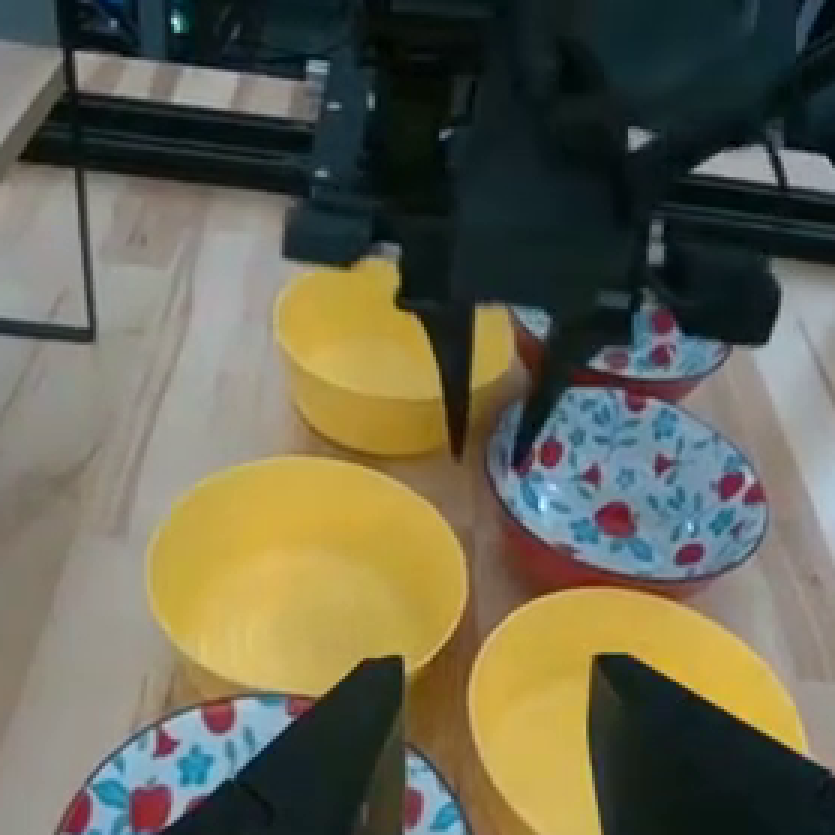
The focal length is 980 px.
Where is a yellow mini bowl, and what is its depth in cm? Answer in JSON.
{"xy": [307, 557], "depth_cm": 42.1}
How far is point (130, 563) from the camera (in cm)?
41.2
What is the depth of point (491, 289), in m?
0.312
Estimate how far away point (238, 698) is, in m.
0.309
